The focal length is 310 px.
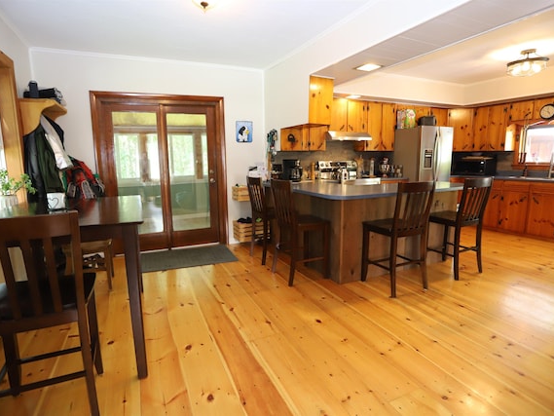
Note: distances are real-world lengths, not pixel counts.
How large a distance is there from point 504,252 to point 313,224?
2.74 meters

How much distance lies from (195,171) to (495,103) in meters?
5.11

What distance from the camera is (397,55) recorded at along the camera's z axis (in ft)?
9.45

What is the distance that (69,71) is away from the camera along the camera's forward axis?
3472 mm

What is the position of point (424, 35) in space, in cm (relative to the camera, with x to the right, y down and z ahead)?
(115, -134, 246)

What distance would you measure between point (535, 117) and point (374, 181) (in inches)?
105

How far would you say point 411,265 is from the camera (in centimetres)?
347

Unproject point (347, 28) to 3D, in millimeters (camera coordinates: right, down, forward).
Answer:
(637, -1635, 2874)

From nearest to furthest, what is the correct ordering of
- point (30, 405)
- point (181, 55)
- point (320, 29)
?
point (30, 405) → point (320, 29) → point (181, 55)

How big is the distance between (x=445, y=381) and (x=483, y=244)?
3349 mm

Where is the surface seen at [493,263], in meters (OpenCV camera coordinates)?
(2.43, 0.63, 3.59)

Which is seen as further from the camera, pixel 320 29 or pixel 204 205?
pixel 204 205

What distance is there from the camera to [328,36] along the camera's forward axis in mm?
3121

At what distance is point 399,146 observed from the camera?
5404 mm

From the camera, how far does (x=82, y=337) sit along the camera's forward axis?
134 centimetres

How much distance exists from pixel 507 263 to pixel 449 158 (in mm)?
2320

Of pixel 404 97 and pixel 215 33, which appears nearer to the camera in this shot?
pixel 215 33

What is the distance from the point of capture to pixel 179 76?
3.95 meters

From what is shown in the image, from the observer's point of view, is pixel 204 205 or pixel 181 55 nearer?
pixel 181 55

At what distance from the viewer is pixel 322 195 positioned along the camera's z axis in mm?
2668

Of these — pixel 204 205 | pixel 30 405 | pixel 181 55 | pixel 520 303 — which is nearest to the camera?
pixel 30 405

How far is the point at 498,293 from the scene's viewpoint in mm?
2792

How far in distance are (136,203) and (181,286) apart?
1.07 metres
